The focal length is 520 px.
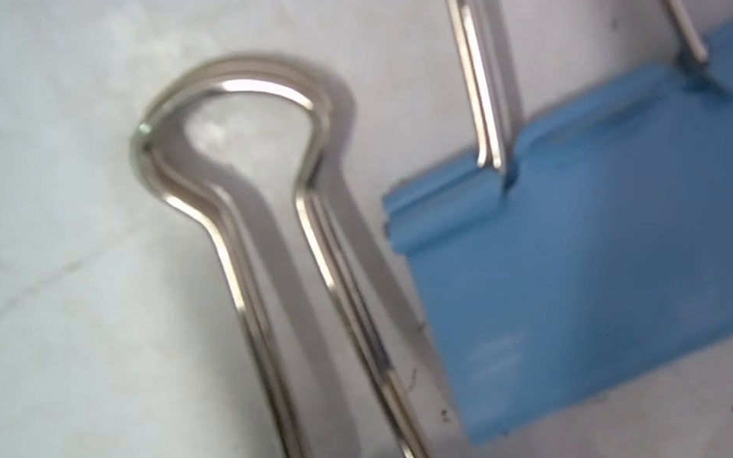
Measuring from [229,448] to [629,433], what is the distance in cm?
6.3

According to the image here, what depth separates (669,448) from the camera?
0.246 ft

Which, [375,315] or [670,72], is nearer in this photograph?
[670,72]

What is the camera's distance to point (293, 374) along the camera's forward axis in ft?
0.251

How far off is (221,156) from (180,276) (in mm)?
17

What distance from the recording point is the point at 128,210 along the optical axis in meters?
0.070

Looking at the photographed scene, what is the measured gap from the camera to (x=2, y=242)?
7.4 centimetres

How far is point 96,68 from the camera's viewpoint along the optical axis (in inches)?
2.50

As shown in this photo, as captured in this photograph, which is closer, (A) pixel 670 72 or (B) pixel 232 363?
(A) pixel 670 72

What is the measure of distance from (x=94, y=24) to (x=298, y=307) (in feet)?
0.117

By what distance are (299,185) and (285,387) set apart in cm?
2.8

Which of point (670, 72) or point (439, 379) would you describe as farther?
point (439, 379)

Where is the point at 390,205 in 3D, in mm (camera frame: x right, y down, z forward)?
(3, -2, 62)

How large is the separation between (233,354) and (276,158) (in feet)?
0.092

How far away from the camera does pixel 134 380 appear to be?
0.081 m

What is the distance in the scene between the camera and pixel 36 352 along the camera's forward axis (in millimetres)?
80

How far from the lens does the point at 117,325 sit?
0.077 m

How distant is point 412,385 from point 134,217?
0.041 m

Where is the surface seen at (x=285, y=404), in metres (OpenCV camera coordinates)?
(-0.011, 0.023, 0.075)

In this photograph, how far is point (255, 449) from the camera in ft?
0.275

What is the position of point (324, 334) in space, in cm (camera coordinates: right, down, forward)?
(-0.5, 1.4, 7.3)
